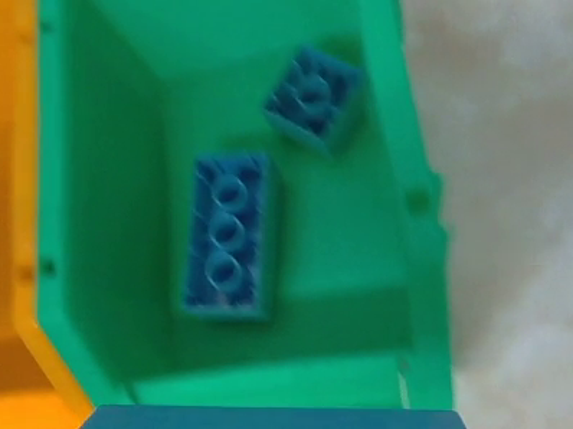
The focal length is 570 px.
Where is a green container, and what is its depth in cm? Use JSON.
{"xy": [170, 39], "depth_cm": 24.7}
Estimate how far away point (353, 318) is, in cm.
22.5
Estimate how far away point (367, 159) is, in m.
0.236
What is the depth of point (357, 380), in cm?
18.2
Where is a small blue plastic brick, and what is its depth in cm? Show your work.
Pixel: (314, 107)
Edges: (298, 140), (339, 59)
Apparent size = √((339 − 298)² + (140 − 59)²) = 91 px
Physical size ≈ 3.5 cm
Distance = focal length × physical size / apparent size = 570 × 3.5 / 91 = 21.9 cm
